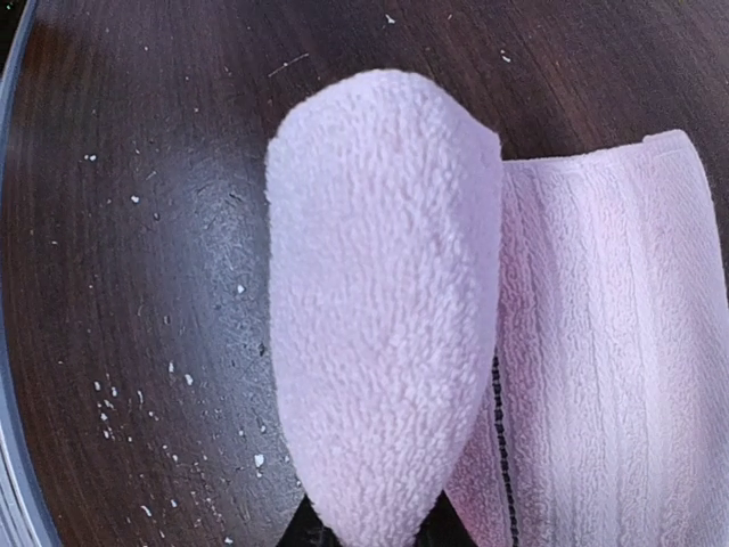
Compared with the point at (x=426, y=504), the point at (x=71, y=71) is farther from the lens by 124 mm.
Compared with the point at (x=284, y=149), the point at (x=223, y=246) is farther from the lens by 63 mm.
Compared with the point at (x=169, y=525), the point at (x=83, y=187) is farther from the lens by 31 mm.
The estimated distance from the point at (x=426, y=504) to the point at (x=284, y=149) is 69 mm.
Along the camera's viewing axis, the point at (x=633, y=92) is 104 mm out.
The segment joining the point at (x=169, y=525) and the point at (x=633, y=92) has a length of 253 mm.
